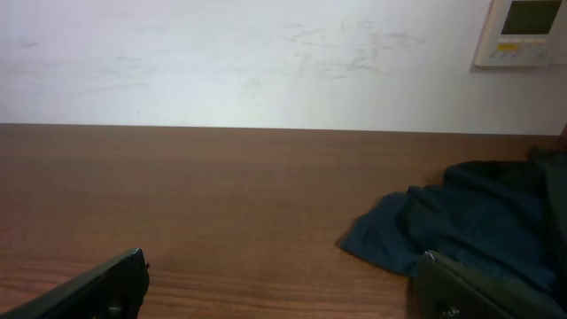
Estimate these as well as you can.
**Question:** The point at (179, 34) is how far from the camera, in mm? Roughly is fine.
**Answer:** 555

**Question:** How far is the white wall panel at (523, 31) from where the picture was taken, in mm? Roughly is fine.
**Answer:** 496

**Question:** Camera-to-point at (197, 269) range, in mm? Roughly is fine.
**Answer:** 299

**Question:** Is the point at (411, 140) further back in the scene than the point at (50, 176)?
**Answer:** yes

